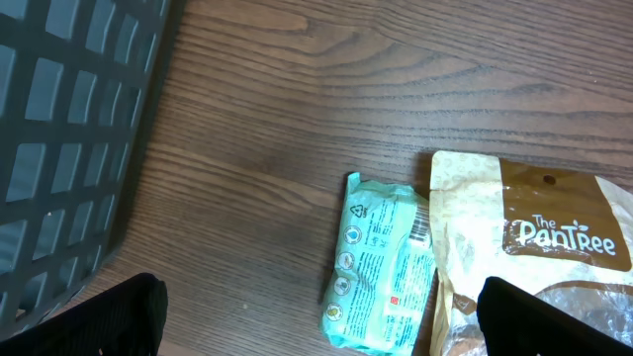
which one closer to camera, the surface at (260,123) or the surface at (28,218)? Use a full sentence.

Between the surface at (260,123) and the surface at (28,218), the one that comes first in depth is the surface at (28,218).

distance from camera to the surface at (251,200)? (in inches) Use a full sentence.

As far as I can tell, the surface at (251,200) is 10.1 in from the camera.

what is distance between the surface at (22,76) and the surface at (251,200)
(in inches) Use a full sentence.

A string stretched from the surface at (22,76) to the surface at (251,200) would measure 6.2 in.

